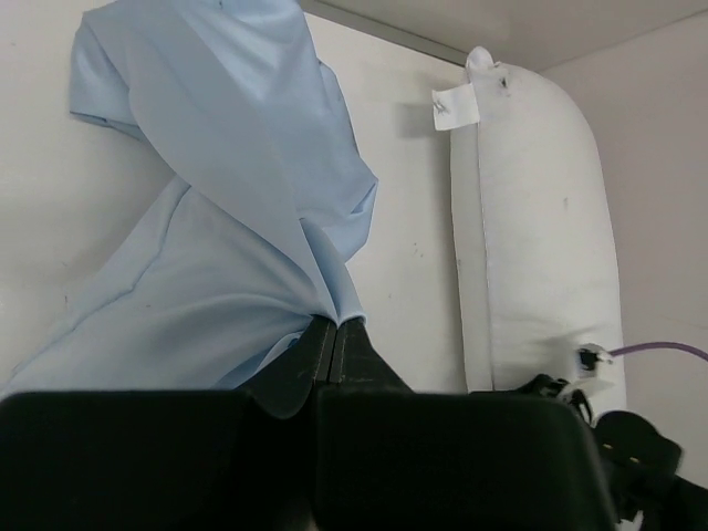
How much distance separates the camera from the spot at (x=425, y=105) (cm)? 64.8 cm
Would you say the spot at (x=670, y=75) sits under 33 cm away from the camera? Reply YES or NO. NO
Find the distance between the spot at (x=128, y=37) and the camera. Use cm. 34.0 cm
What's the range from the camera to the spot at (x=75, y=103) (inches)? 14.0 in
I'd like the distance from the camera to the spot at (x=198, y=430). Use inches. 1.3 in
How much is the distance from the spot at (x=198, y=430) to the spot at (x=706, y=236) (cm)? 86.4 cm
